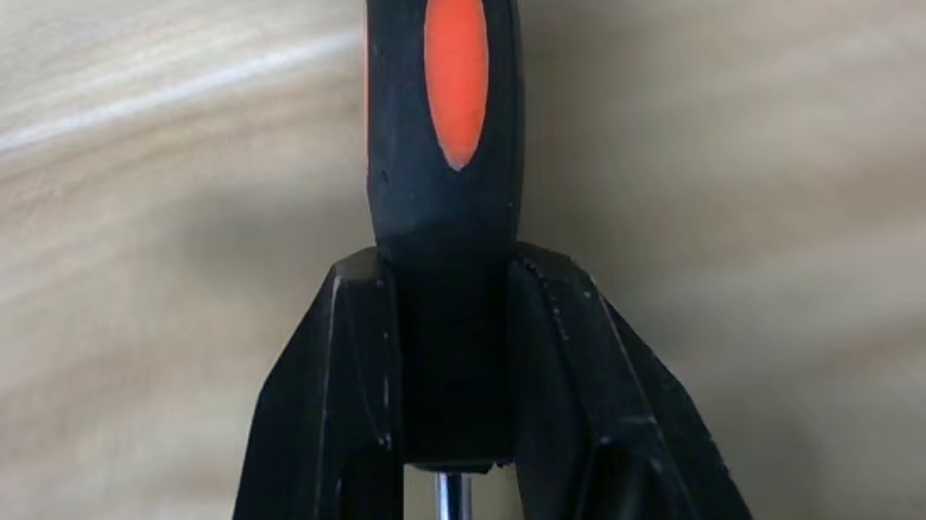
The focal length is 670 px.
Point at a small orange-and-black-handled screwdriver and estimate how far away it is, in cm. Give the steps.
Pixel: (441, 90)
Edges: (377, 242), (514, 240)
Span in pixels = √((514 − 377)² + (242 − 240)²) = 137 px
True span ≈ 1.8 cm
Distance = focal length × true span ÷ span in pixels = 670 × 1.8 ÷ 137 = 8.8 cm
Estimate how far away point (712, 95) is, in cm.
12.1
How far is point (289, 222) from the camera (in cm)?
12.7
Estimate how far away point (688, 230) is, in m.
0.116
